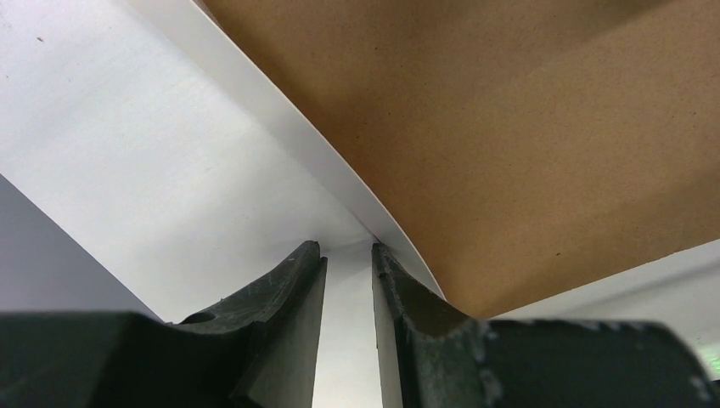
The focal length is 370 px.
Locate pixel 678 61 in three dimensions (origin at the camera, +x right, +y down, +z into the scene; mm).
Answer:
(94, -43, 106)

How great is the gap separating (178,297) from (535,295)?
6.42 inches

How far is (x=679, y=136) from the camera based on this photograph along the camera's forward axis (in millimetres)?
118

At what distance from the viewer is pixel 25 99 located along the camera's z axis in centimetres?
12.6

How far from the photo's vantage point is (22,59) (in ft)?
0.391

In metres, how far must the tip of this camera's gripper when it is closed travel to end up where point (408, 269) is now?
0.028

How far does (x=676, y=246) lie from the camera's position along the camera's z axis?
14.0cm

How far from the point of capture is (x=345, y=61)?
4.44 inches

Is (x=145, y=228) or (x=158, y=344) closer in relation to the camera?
(x=158, y=344)

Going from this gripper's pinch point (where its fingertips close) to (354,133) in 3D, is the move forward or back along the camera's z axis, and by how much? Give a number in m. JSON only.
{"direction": "back", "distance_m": 0.025}

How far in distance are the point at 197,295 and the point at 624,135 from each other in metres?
0.183

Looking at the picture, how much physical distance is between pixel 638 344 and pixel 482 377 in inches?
0.56

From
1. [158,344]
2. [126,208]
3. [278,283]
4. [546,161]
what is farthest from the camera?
[126,208]

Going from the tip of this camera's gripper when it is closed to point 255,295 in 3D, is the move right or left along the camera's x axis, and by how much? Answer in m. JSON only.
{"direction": "left", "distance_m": 0.020}

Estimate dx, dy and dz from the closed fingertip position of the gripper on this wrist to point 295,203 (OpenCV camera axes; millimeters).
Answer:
(-19, -19, -8)

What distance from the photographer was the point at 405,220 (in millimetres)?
142

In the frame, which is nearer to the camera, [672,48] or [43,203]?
[672,48]

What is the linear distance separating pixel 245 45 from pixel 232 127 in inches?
1.10

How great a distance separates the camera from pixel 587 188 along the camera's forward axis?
130 mm

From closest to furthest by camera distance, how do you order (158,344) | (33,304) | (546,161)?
(158,344) < (546,161) < (33,304)

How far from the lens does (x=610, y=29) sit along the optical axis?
103mm

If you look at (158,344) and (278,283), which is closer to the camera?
(158,344)

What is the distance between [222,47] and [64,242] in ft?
0.505

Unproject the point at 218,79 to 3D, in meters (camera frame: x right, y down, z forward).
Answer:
(-0.045, -0.042, 0.118)

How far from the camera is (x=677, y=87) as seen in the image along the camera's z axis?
0.110 m

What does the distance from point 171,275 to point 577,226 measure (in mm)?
172

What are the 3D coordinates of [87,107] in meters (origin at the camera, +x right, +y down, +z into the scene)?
(-0.094, -0.035, 0.126)
